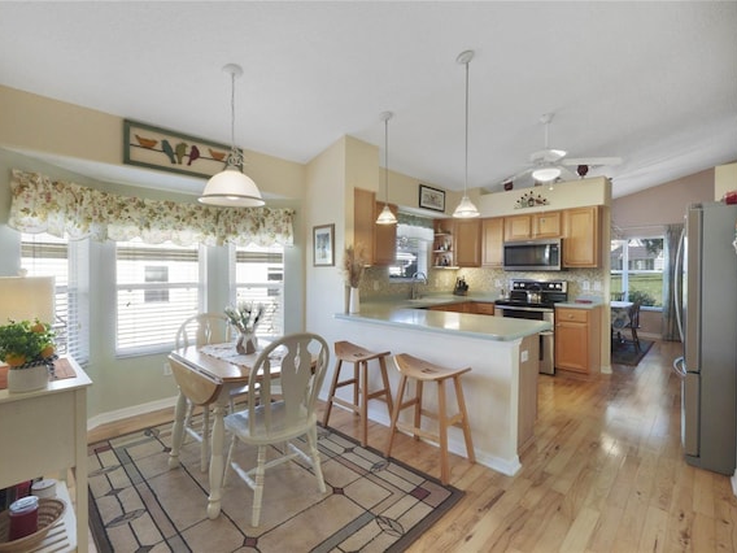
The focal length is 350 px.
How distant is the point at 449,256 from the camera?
18.0ft

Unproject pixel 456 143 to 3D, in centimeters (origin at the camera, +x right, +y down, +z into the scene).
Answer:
(100, -152, 397)

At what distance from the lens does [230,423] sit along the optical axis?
2.06m

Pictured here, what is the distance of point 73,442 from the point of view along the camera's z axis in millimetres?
1559

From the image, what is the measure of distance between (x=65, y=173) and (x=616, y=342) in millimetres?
7674

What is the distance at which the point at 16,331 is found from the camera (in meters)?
1.47

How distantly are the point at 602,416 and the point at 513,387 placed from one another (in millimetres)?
1571

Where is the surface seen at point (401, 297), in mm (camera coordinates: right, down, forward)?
(471, 305, 4945)

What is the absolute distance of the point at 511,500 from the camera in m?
2.03

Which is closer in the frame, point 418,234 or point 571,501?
point 571,501

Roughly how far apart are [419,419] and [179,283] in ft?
8.74

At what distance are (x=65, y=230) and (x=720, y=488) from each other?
481 centimetres

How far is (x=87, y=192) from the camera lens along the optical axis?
9.19ft

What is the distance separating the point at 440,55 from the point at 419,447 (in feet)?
9.46

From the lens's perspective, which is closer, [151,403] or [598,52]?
[598,52]

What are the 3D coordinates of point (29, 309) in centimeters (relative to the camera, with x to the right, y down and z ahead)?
(-179, 18, 184)

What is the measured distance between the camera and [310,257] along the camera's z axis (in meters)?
3.90

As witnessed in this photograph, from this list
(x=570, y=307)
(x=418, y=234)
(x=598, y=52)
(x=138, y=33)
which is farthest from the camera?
(x=418, y=234)

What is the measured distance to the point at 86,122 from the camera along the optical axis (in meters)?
2.53

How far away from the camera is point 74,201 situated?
107 inches

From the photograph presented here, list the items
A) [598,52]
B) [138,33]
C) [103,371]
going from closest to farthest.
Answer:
[138,33] → [598,52] → [103,371]

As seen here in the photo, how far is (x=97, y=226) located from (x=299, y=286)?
1896 mm

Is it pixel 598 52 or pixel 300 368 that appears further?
pixel 598 52
